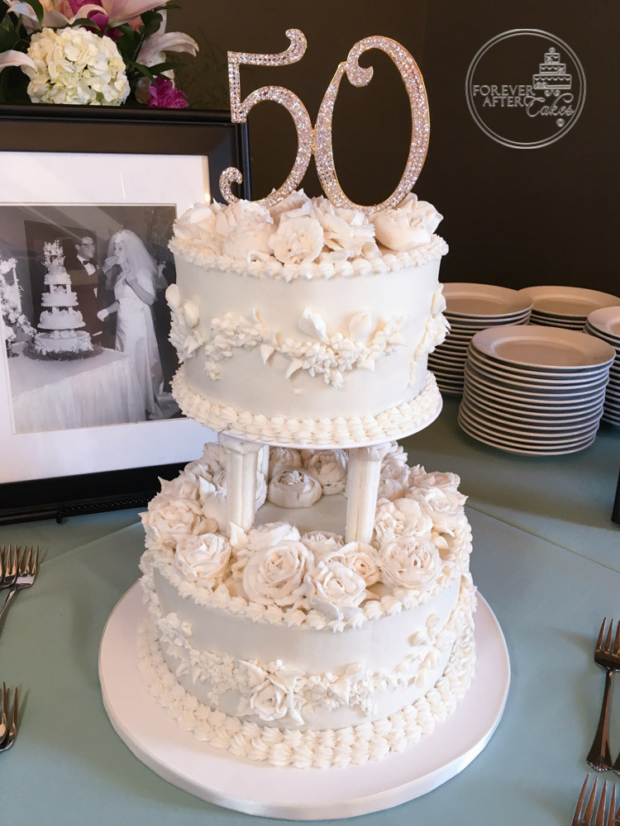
<question>Estimate the distance from the camera to the top tier of cake at 308,321. Answer in a sentence.</question>
<answer>The distance from the camera to the top tier of cake at 308,321 is 0.845 m.</answer>
<question>i need the depth for the spot at 488,692
Answer in a sentence.</question>
<answer>The spot at 488,692 has a depth from the camera of 0.997 m.</answer>
<question>How much distance separates the camera from the rhinestone number 50 cake topper at 324,118? Answer in a sentence.</question>
<answer>The rhinestone number 50 cake topper at 324,118 has a depth from the camera of 0.903 m.</answer>
